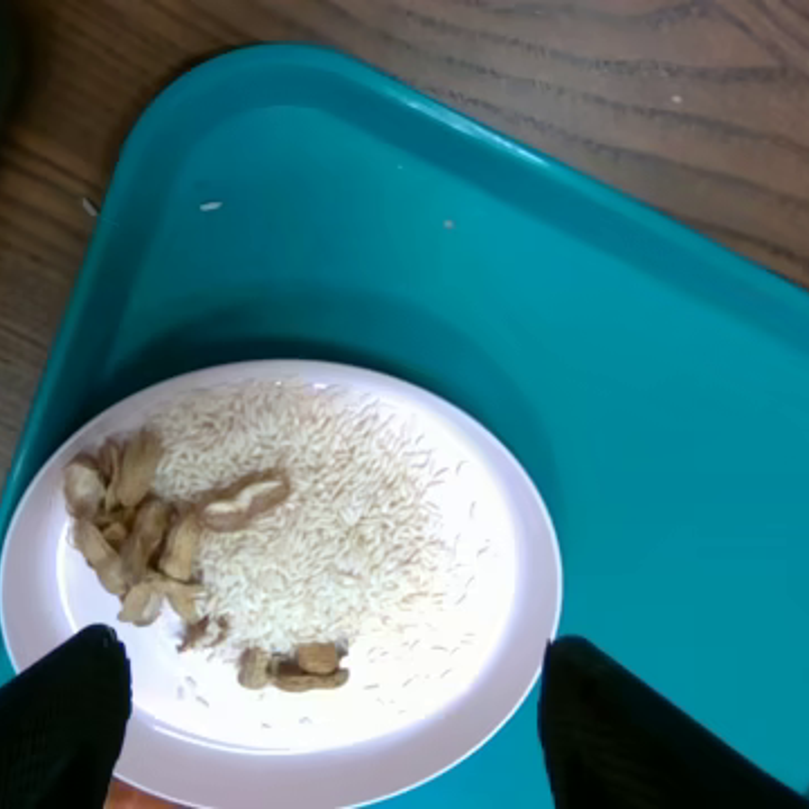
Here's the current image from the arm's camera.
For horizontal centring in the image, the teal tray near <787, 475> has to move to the left.
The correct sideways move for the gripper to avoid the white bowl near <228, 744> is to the right.
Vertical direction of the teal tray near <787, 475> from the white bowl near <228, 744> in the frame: up
